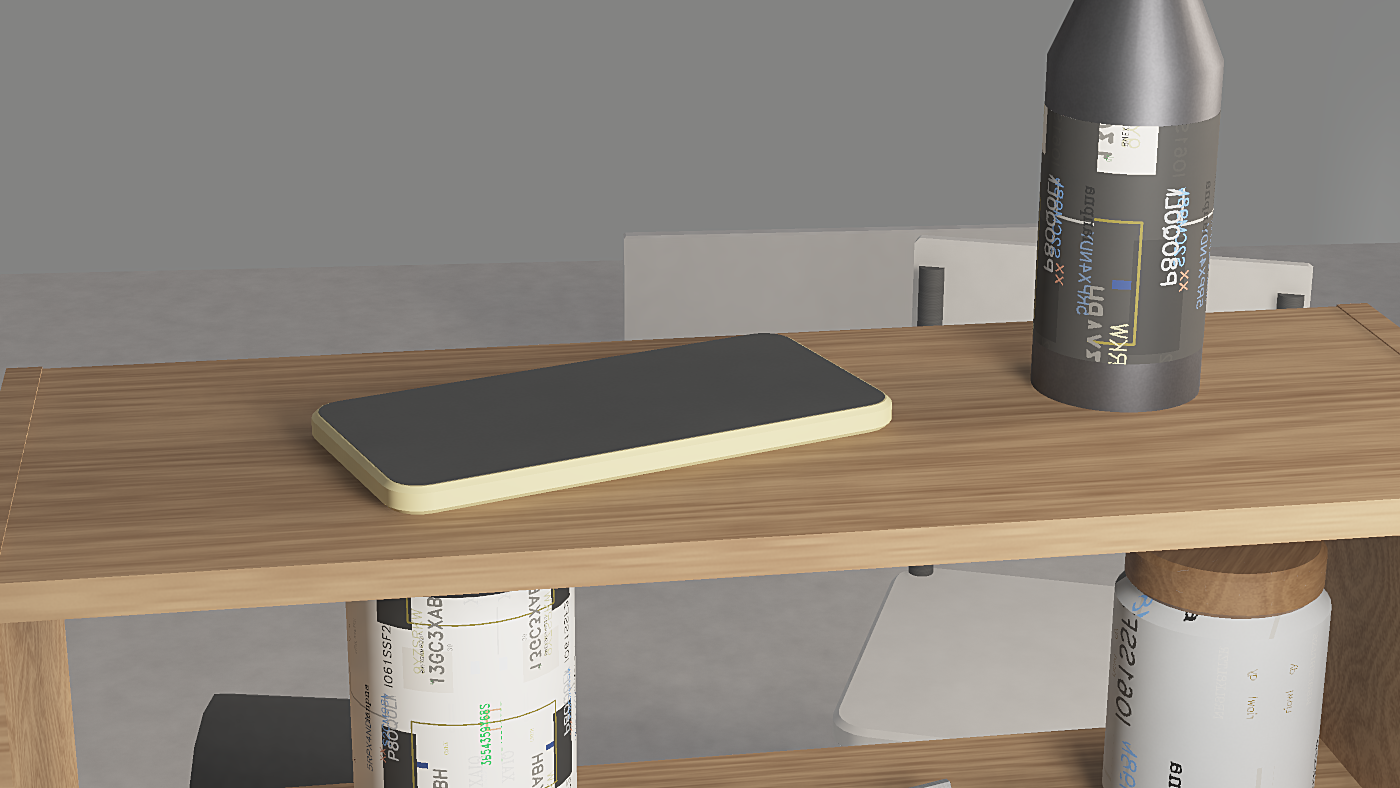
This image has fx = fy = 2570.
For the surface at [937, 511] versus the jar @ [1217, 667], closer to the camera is the surface at [937, 511].
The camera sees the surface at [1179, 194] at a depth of 737mm.
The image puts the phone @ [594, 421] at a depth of 724mm.
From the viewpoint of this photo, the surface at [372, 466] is 691mm away.
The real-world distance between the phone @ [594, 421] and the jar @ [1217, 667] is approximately 213mm.
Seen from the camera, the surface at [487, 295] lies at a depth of 5376mm.
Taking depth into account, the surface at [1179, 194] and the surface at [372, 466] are 242mm apart.
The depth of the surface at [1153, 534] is 686mm.
